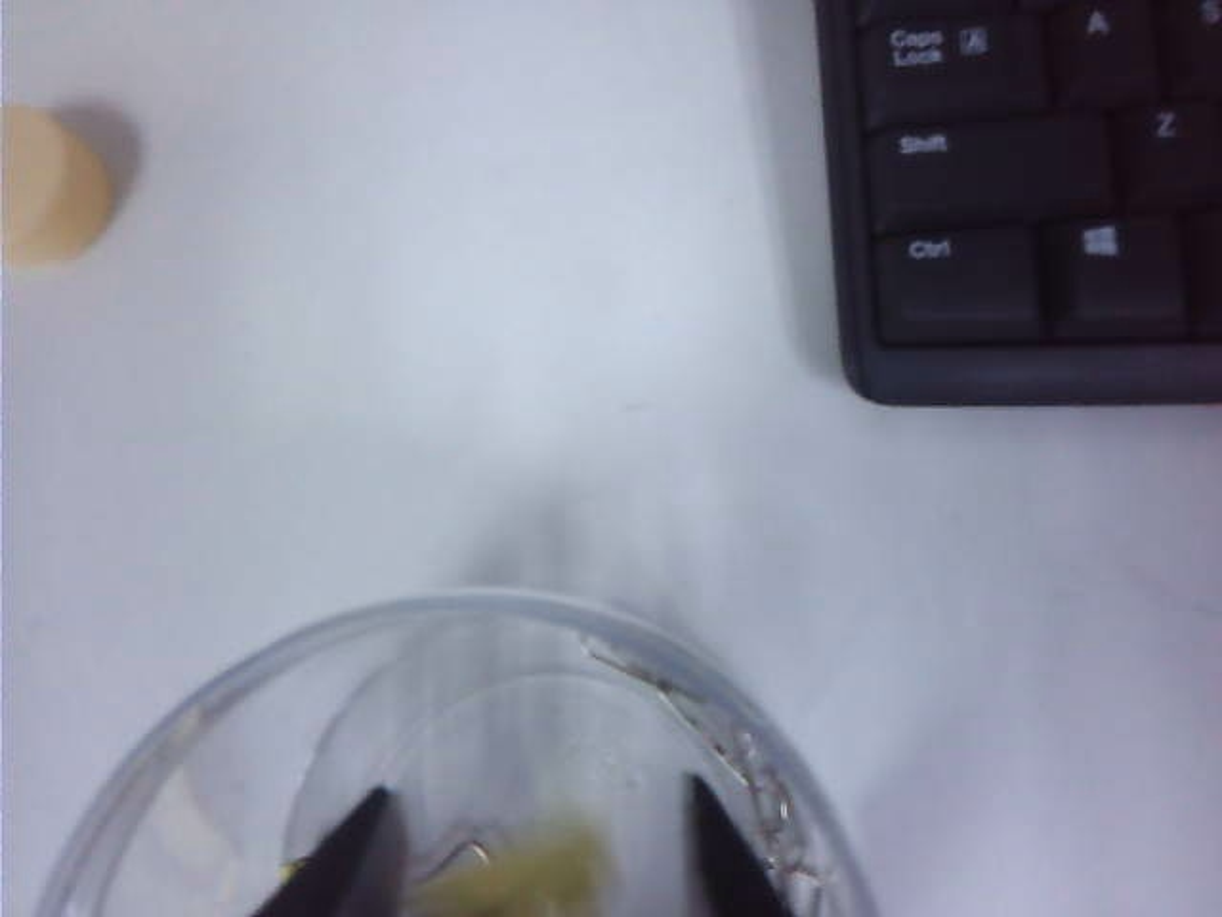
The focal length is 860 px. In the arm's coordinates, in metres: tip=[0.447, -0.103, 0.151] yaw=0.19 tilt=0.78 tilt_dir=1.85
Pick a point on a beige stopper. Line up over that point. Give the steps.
Beige stopper: pixel (48, 180)
Where the gripper would land: (602, 766)
Offset right in the picture ≈ -0.120 m
Offset up in the picture ≈ 0.115 m
Picture right, in the arm's axes = (cos(yaw), sin(yaw)) = (cos(0.19), sin(0.19)) = (0.982, 0.189)
Picture up, in the arm's axes = (-sin(yaw), cos(yaw)) = (-0.189, 0.982)
Move = offset right × picture right + offset up × picture up = -0.120 × (0.982, 0.189) + 0.115 × (-0.189, 0.982) = (-0.140, 0.090) m
New position = tip + move = (0.447, -0.103) + (-0.140, 0.090) = (0.307, -0.013) m
Length of the move = √((-0.140)² + 0.090²) = 0.166 m
Lined up to begin with (within 0.02 m)? 0.166 ≥ 0.02, so no
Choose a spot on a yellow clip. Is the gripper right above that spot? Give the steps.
Yellow clip: pixel (548, 870)
Where the gripper would land: (602, 766)
Offset right in the picture ≈ -0.008 m
Offset up in the picture ≈ -0.018 m
Picture right, in the arm's axes = (cos(yaw), sin(yaw)) = (cos(0.19), sin(0.19)) = (0.982, 0.189)
Picture up, in the arm's axes = (-sin(yaw), cos(yaw)) = (-0.189, 0.982)
Move = offset right × picture right + offset up × picture up = -0.008 × (0.982, 0.189) + (-0.018) × (-0.189, 0.982) = (-0.004, -0.019) m
New position = tip + move = (0.447, -0.103) + (-0.004, -0.019) = (0.443, -0.122) m
Length of the move = √((-0.004)² + (-0.019)²) = 0.019 m
Lined up (within 0.02 m)? 0.019 < 0.02, so yes
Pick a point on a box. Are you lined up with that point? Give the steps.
Box: pixel (170, 736)
Where the gripper would land: (602, 766)
Offset right in the picture ≈ -0.082 m
Offset up in the picture ≈ 0.003 m
Picture right, in the arm's axes = (cos(yaw), sin(yaw)) = (cos(0.19), sin(0.19)) = (0.982, 0.189)
Picture up, in the arm's axes = (-sin(yaw), cos(yaw)) = (-0.189, 0.982)
Move = offset right × picture right + offset up × picture up = -0.082 × (0.982, 0.189) + 0.003 × (-0.189, 0.982) = (-0.081, -0.013) m
New position = tip + move = (0.447, -0.103) + (-0.081, -0.013) = (0.366, -0.116) m
Length of the move = √((-0.081)² + (-0.013)²) = 0.082 m
Lined up (within 0.02 m)? 0.082 ≥ 0.02, so no
